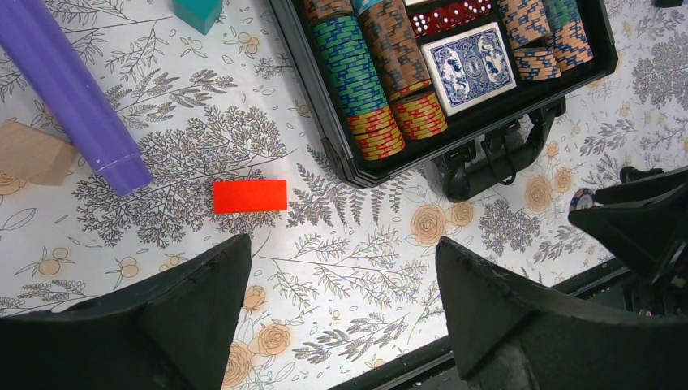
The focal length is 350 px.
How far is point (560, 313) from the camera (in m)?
0.068
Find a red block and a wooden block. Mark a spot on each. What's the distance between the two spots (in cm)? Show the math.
Red block: pixel (239, 197), depth: about 26.0 cm
Wooden block: pixel (36, 156), depth: about 20.7 cm
Gap in the image plane: about 10.9 cm
Depth gap = 26.0 - 20.7 = 5.3 cm
Total distance = sqrt(gap in the image plane^2 + depth gap^2) = sqrt(10.9^2 + 5.3^2) = 12.1 cm
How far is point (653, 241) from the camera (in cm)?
25.6
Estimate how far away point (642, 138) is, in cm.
44.9
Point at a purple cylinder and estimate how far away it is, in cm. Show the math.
Position in the image: (34, 42)
Edges: (50, 108), (94, 79)
Apparent size = sqrt((94 - 50)^2 + (108 - 79)^2) = 53 px
True size: about 3.2 cm
Distance = focal length * true size / apparent size = 350 * 3.2 / 53 = 21.1 cm
